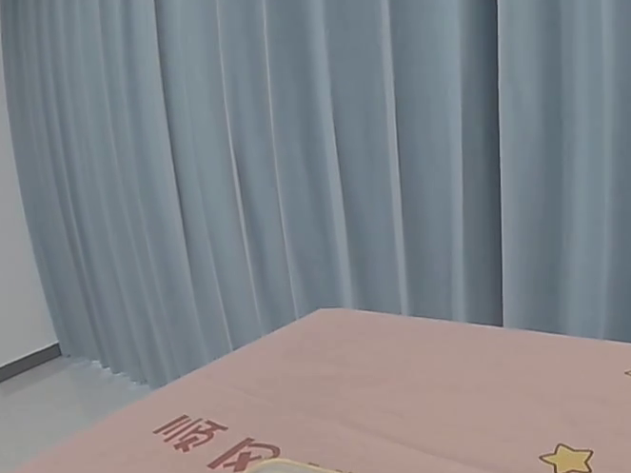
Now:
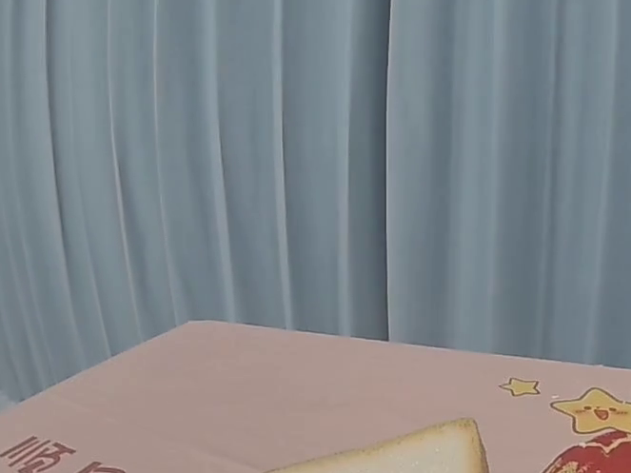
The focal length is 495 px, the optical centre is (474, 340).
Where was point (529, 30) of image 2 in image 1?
out of view
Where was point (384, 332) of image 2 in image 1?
[500, 315]
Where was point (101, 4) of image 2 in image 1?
[210, 10]
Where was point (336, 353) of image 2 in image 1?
[463, 339]
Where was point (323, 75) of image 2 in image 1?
[433, 70]
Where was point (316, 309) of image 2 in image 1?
[432, 294]
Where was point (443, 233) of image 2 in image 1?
[557, 222]
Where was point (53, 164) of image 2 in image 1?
[173, 162]
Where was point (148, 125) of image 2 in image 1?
[264, 123]
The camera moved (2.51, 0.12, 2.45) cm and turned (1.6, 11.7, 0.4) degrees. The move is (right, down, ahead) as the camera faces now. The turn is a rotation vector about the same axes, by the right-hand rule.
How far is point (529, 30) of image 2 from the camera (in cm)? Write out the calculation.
Match in image 1: out of view, so can't triangulate
Depth: about 78.6 cm
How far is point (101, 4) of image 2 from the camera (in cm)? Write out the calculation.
Match in image 1: (210, 10)
Lens distortion: too large to triangulate
Depth: about 96.8 cm
